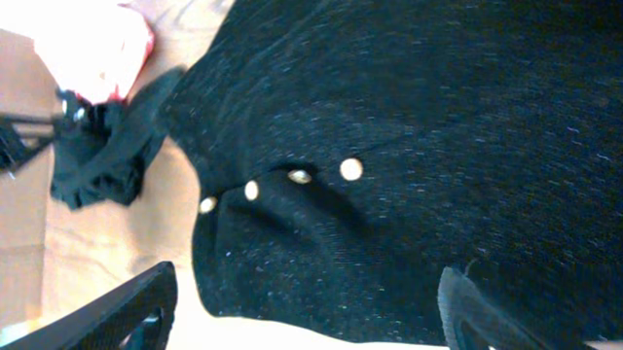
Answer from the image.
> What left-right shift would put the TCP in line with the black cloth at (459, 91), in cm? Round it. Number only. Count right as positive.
14
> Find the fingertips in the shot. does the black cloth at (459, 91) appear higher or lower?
higher
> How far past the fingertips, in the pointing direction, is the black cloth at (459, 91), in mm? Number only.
224
